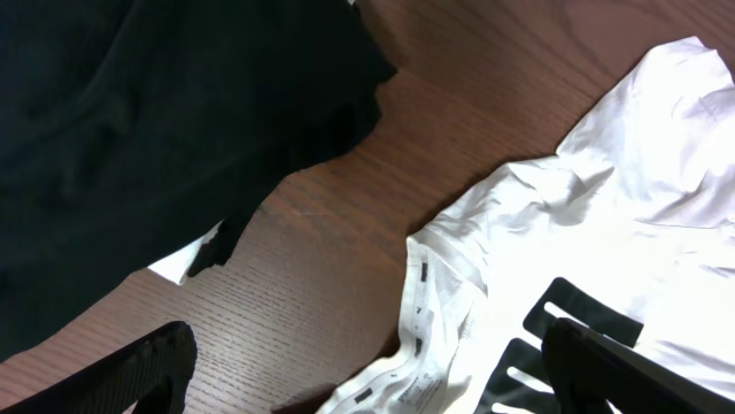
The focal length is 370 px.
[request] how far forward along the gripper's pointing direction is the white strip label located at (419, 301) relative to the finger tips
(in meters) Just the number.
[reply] 0.148
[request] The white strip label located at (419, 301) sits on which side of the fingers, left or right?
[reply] right
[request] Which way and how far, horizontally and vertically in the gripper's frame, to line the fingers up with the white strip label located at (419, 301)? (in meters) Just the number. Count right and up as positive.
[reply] 0.037, -0.113
